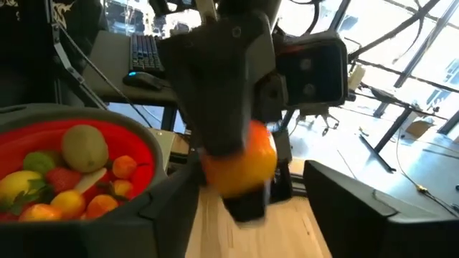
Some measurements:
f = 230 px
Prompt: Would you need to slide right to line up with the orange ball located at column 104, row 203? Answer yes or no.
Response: No

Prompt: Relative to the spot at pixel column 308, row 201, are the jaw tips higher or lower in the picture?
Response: Higher

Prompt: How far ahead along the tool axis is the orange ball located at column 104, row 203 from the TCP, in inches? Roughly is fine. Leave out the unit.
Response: 4

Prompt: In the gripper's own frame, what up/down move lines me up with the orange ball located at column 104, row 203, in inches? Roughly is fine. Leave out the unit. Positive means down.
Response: 4

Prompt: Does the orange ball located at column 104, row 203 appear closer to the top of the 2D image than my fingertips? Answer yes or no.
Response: No

